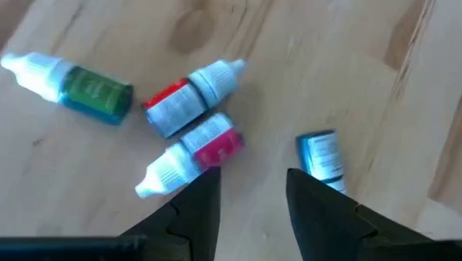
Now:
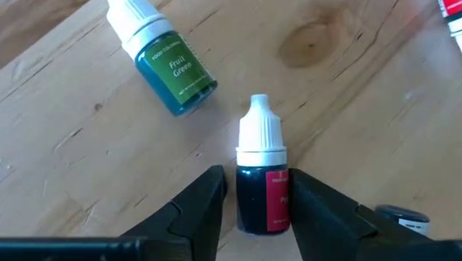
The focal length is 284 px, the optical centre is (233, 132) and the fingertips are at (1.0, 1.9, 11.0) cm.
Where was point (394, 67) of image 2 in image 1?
[271, 20]
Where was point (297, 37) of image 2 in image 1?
[181, 27]
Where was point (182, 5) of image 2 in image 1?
[73, 41]
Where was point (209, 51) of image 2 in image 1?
[111, 68]
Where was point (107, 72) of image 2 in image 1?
[36, 115]
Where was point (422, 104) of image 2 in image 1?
[305, 44]
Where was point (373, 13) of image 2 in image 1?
out of view
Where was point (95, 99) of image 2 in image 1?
[30, 138]
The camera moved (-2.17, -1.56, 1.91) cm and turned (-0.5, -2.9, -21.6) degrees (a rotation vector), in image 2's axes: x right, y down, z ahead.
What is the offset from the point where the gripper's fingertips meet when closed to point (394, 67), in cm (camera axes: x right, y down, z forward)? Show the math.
In image 1: (271, 20)
Lens distortion: small
Corrected for the turn = (271, 20) rotated by (0.5, 2.9, 21.6) degrees = (325, 41)
Parallax in x = 325 − 394 = -69 px
Pixels from centre = 325 − 233 = 92 px
Depth = (focal length × move right − pixels from centre × move ahead) ÷ parallax = (284 × (-2.17) − 92 × 1.91) ÷ (-69) = (-616.28 − 175.72) ÷ (-69) = -792 ÷ (-69) = 11.5 cm
Right of the camera = (x − centre x) × depth ÷ focal length = (394 − 233) × 11.5 ÷ 284 = 6.5 cm
Down from the camera = (y − centre y) × depth ÷ focal length = (67 − 132) × 11.5 ÷ 284 = -2.6 cm
From the fingertips = (right, down, depth) − fingertips = (6.5, -2.6, 11.5) − (1.0, 1.9, 11.0) = (5.5, -4.5, 0.5) cm
Between the fingers? no
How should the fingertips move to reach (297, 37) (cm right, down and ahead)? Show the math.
In image 1: (181, 27)
Lens distortion: small
Corrected for the turn = (181, 27) rotated by (0.5, 2.9, 21.6) degrees = (238, 16)
Parallax in x = 238 − 297 = -59 px
Pixels from centre = 238 − 233 = 5 px
Depth = (focal length × move right − pixels from centre × move ahead) ÷ parallax = (284 × (-2.17) − 5 × 1.91) ÷ (-59) = (-616.28 − 9.55) ÷ (-59) = -625.83 ÷ (-59) = 10.6 cm
Right of the camera = (x − centre x) × depth ÷ focal length = (297 − 233) × 10.6 ÷ 284 = 2.4 cm
Down from the camera = (y − centre y) × depth ÷ focal length = (37 − 132) × 10.6 ÷ 284 = -3.5 cm
From the fingertips = (right, down, depth) − fingertips = (2.4, -3.5, 10.6) − (1.0, 1.9, 11.0) = (1.4, -5.4, -0.4) cm
Between the fingers? no
